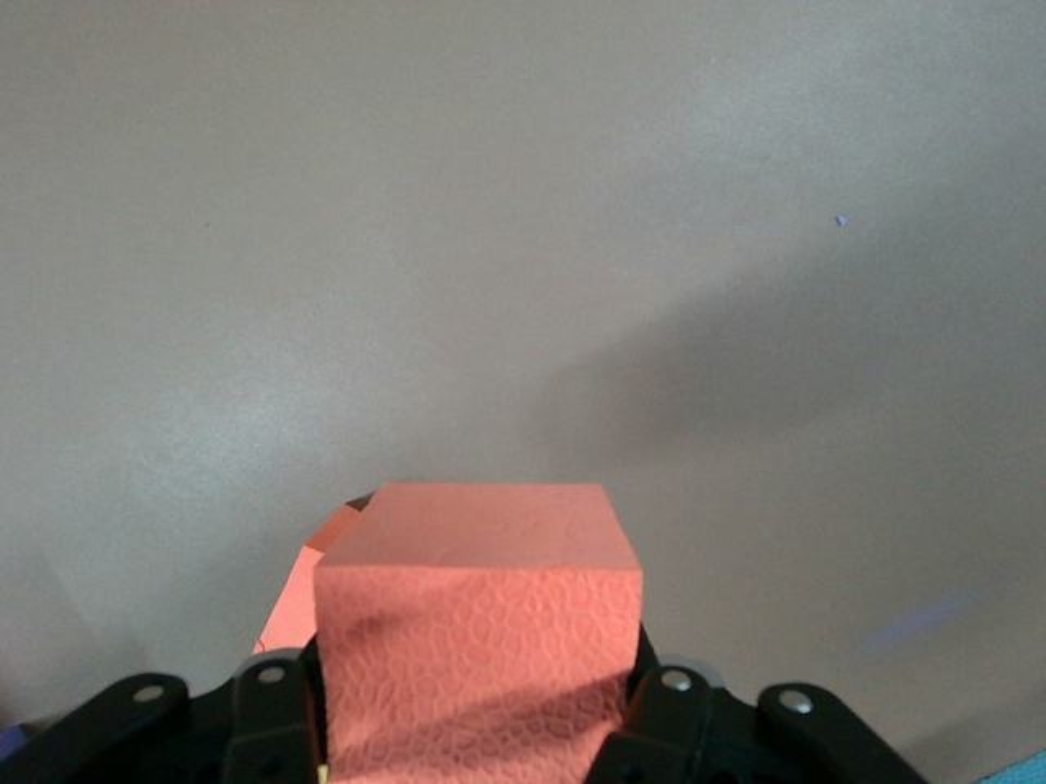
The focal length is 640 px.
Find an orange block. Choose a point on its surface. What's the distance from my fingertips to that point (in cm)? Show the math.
Where the fingertips would meet: at (488, 638), depth: about 16.4 cm
Orange block: at (478, 605), depth: about 11.4 cm
Ahead = object depth - fingertip depth = 11.4 - 16.4 = -5.0 cm
Right of the fingertips: about 0.1 cm
Down from the fingertips: about -2.5 cm
Straight-line distance = sqrt(ahead^2 + right^2 + down^2) = sqrt((-5.0)^2 + 0.1^2 + (-2.5)^2) = 5.6 cm
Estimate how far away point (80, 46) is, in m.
0.300
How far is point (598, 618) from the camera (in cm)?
11.5
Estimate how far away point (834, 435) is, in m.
0.323
